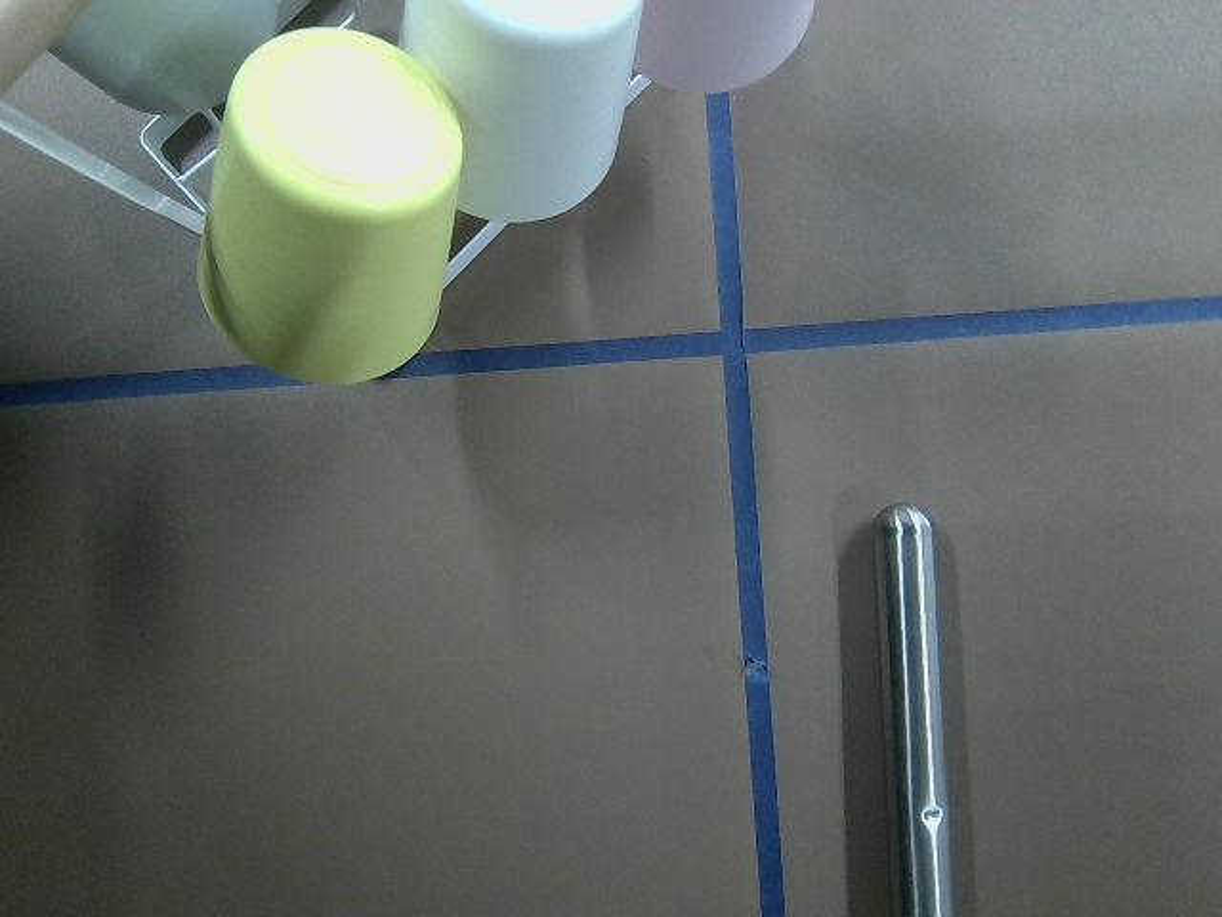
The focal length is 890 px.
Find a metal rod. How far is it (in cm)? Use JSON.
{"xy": [905, 530], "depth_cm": 34.5}
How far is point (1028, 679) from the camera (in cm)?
36.0
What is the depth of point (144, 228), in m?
0.372
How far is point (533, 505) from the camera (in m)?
0.366
